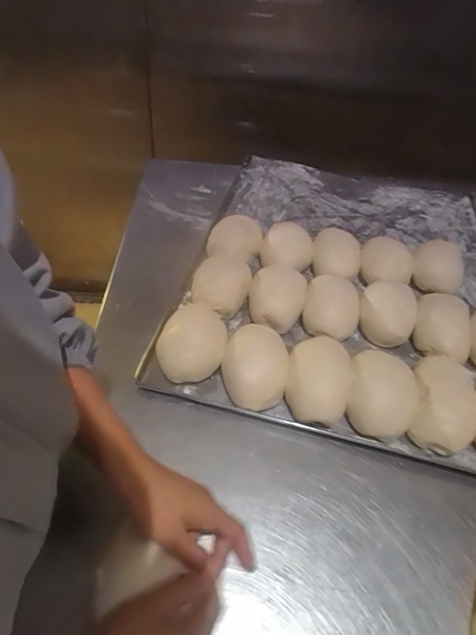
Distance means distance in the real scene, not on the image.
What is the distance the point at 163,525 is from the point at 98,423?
106 mm

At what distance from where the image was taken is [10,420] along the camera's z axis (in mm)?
219

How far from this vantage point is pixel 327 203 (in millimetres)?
905

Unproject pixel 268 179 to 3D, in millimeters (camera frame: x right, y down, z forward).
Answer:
(74, -331, 955)

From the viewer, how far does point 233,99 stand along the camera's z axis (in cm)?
140.0

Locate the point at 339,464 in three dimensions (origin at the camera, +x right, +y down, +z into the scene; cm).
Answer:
(12.5, 18.0, 49.1)

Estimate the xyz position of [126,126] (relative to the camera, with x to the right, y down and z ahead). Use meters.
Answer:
(-0.385, -0.661, 1.372)

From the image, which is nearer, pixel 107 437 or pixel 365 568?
pixel 107 437

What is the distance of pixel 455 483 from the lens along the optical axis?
499 millimetres

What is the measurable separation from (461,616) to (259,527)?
215 mm

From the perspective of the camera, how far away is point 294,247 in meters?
0.732

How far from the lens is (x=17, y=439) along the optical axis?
21.8cm

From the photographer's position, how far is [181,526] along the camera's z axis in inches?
13.80

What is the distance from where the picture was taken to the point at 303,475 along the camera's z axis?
1.562 feet

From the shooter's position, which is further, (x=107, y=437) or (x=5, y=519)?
(x=107, y=437)

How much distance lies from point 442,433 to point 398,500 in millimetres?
101

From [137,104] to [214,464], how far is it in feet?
4.180

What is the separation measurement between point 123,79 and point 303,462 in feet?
4.330

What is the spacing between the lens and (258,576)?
1.329 feet

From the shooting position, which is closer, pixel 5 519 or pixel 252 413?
pixel 5 519

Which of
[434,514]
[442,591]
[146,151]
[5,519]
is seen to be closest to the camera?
[5,519]

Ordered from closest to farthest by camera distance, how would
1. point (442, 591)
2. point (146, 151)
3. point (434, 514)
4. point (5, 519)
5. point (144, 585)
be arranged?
point (5, 519) < point (144, 585) < point (442, 591) < point (434, 514) < point (146, 151)

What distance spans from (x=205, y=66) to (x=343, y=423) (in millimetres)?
1460
